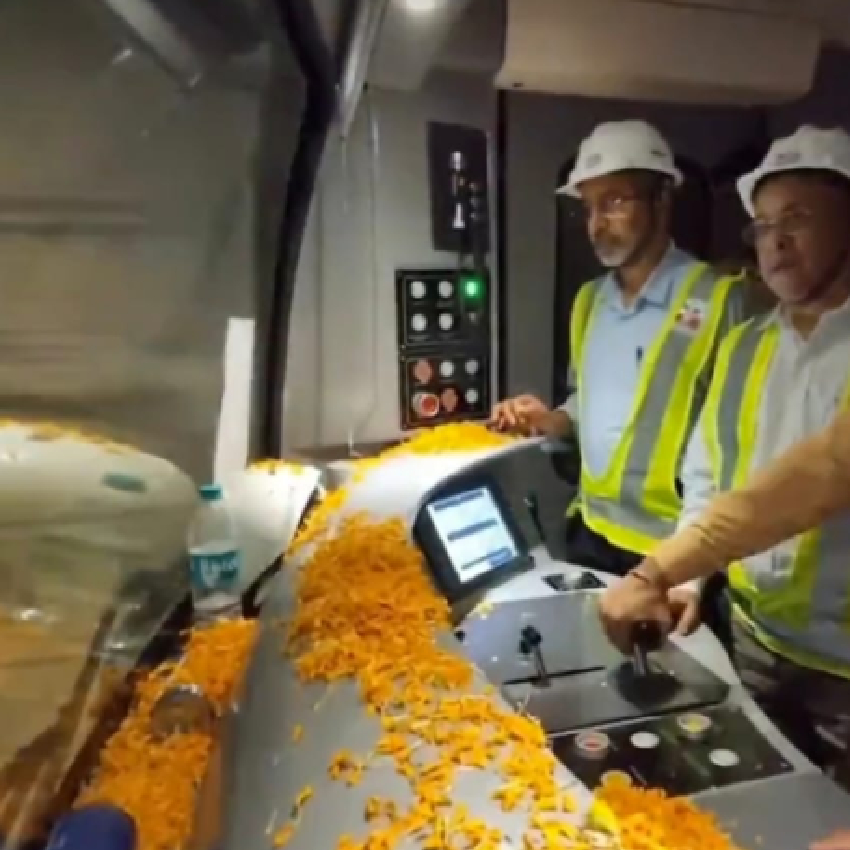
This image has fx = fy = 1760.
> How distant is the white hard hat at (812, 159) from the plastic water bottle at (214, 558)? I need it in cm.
121
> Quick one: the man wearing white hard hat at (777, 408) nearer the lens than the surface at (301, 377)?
Yes.
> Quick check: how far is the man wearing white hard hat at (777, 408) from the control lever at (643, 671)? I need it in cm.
52
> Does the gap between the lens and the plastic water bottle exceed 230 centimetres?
Yes.
